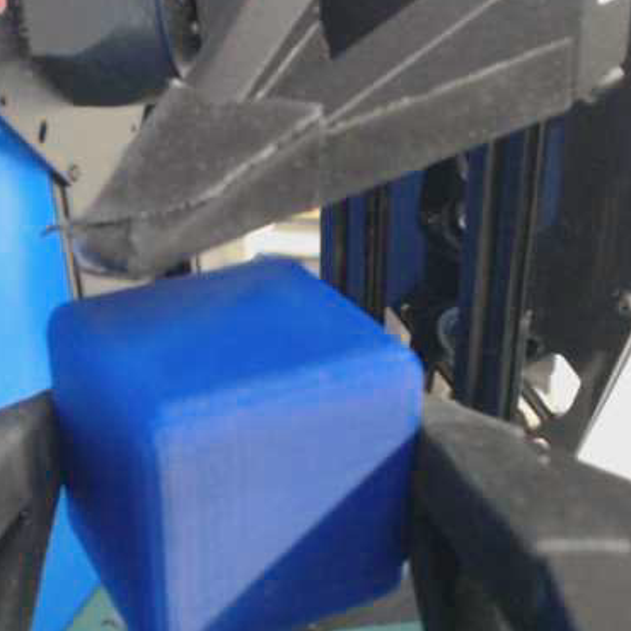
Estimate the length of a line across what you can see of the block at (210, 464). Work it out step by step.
Actual size ~ 4.9 cm
Endpoints: (69, 499), (420, 413)
Size in the image = sqrt((420 - 69)**2 + (499 - 413)**2) = 361 px
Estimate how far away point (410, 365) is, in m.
0.134
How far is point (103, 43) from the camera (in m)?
0.522
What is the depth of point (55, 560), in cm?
63.7
